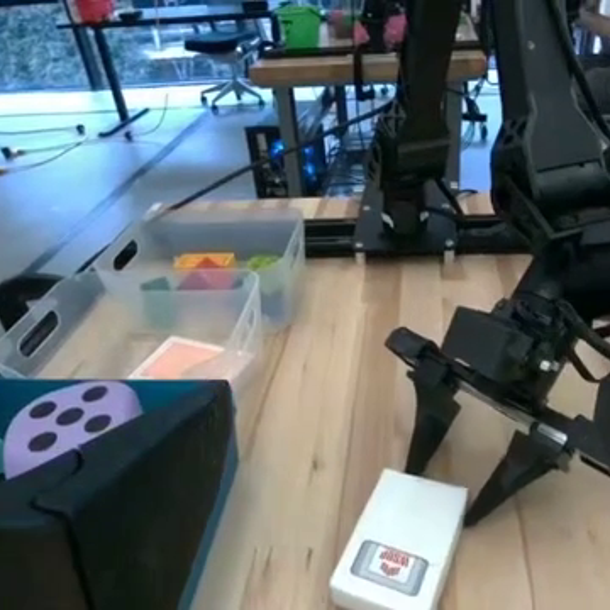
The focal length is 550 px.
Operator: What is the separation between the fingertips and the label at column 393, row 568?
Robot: Approx. 257 millimeters.
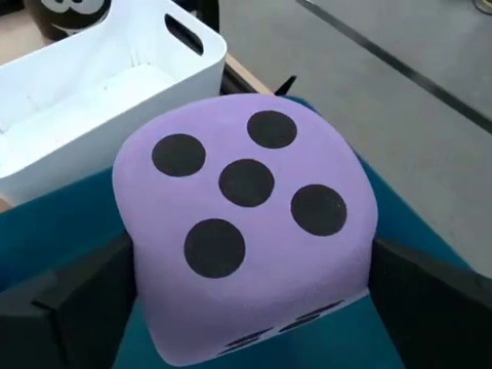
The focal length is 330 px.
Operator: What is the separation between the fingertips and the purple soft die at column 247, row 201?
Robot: Approx. 21 millimeters.
